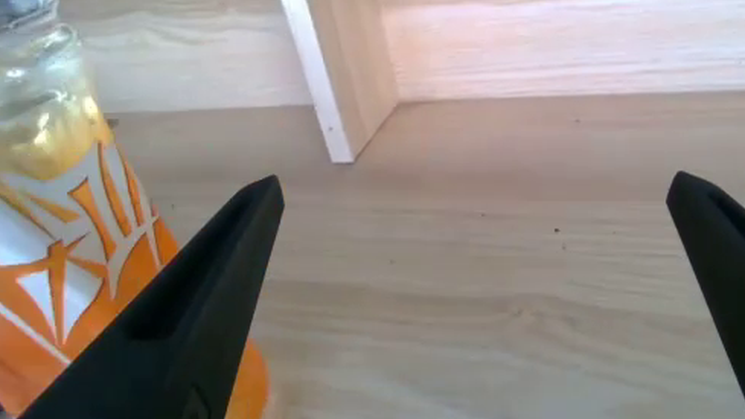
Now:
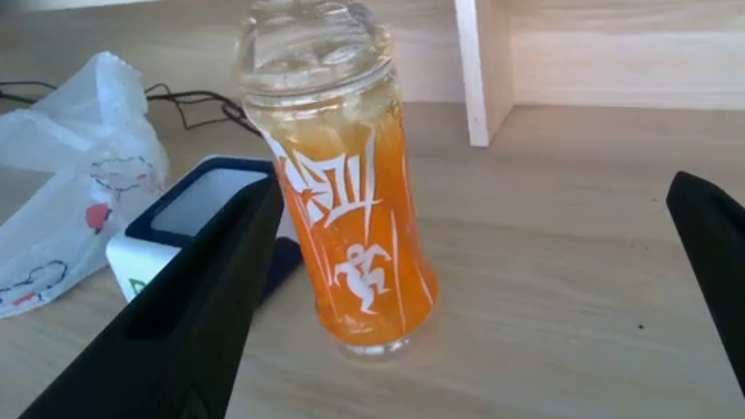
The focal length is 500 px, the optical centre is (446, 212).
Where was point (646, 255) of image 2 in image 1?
[539, 325]
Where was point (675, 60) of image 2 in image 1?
[585, 33]
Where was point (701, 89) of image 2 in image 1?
[620, 68]
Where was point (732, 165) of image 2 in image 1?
[659, 169]
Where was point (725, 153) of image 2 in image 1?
[652, 152]
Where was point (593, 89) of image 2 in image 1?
[490, 76]
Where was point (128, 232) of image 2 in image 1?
out of view
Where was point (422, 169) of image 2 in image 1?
hidden
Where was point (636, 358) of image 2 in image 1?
out of view
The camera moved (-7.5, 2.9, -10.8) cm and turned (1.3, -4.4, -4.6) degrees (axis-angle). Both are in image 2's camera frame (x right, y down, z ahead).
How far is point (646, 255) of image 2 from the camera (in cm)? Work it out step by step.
Same point in image 1: (539, 325)
Lens distortion: small
With the camera's turn undone = (539, 325) rotated by (-1.3, 4.4, 4.6) degrees = (570, 348)
Parallax in y = 348 − 255 = 93 px
Pixels from centre = 348 − 212 = 136 px
Depth = (focal length × move down − pixels from centre × move ahead) / parallax = (500 × 2.9 − 136 × (-10.8)) / 93 = (1450 − (-1468.8)) / 93 = 2918.8 / 93 = 31.4 cm
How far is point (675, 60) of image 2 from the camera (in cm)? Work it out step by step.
Same point in image 1: (585, 33)
Lens distortion: small
With the camera's turn undone = (585, 33) rotated by (-1.3, 4.4, 4.6) degrees = (640, 55)
Parallax in x = 640 − 675 = -35 px
Pixels from centre = 640 − 446 = 194 px
Depth = (focal length × move right − pixels from centre × move ahead) / parallax = (500 × (-7.5) − 194 × (-10.8)) / (-35) = (-3750 − (-2095.2)) / (-35) = -1654.8 / (-35) = 47.3 cm
